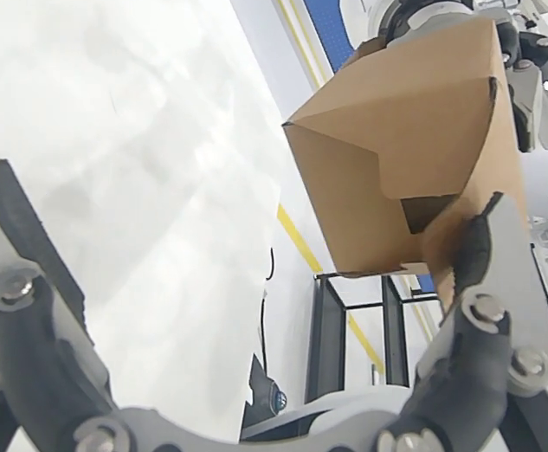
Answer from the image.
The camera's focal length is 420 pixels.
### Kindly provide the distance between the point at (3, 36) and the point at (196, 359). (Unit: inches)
About 11.4 in.

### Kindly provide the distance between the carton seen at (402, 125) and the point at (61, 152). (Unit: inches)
About 8.8 in.

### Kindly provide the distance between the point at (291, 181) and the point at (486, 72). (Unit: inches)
About 92.4 in.

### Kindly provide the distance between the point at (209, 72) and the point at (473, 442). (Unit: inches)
About 18.7 in.

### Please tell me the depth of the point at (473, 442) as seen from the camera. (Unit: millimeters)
About 66 mm.

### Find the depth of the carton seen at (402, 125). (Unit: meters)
About 0.134 m.

